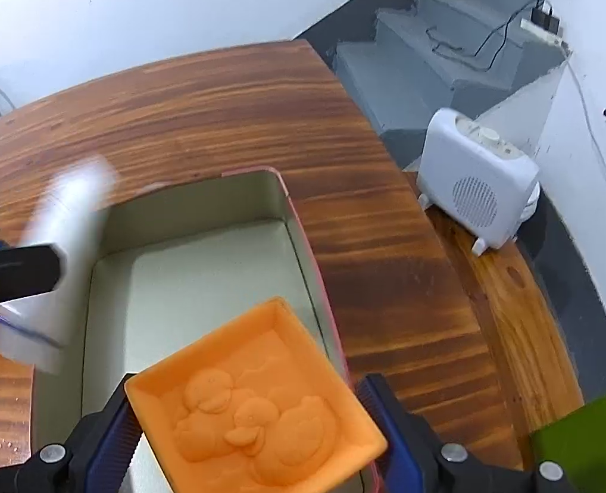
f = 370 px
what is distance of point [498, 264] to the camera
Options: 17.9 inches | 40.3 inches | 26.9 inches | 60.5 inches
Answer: 26.9 inches
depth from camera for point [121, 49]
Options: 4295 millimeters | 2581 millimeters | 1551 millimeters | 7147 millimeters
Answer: 1551 millimeters
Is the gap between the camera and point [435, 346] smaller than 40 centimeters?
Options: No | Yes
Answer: Yes
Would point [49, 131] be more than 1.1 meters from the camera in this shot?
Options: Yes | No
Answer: No
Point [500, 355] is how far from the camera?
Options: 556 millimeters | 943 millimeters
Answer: 556 millimeters
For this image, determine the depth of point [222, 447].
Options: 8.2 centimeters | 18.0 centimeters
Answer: 8.2 centimeters
